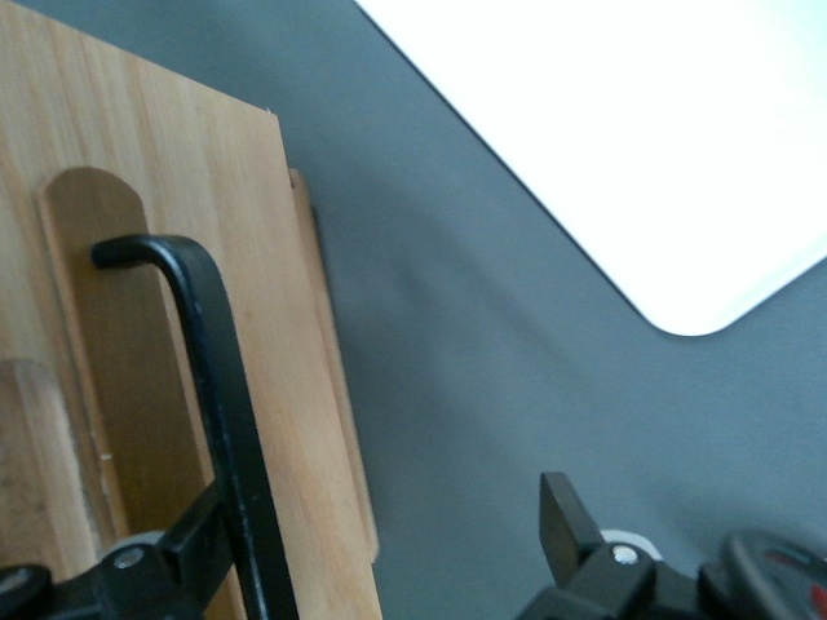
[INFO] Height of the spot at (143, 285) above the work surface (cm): 26.0
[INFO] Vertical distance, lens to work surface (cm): 36.9
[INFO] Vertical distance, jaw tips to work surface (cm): 23.8
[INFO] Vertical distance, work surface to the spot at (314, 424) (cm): 18.9
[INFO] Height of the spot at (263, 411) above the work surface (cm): 21.9
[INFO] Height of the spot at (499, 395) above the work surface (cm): 0.0
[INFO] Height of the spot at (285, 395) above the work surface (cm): 20.3
